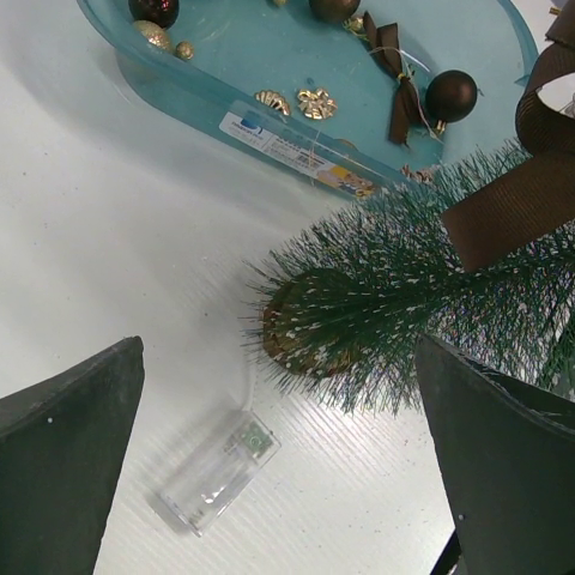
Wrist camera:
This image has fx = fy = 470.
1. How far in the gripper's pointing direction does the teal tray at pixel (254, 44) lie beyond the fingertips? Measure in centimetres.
about 33.9 cm
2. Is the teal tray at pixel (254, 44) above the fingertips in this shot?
yes
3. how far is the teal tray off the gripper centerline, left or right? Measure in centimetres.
left by 2.3 cm
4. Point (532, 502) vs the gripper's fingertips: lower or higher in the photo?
lower
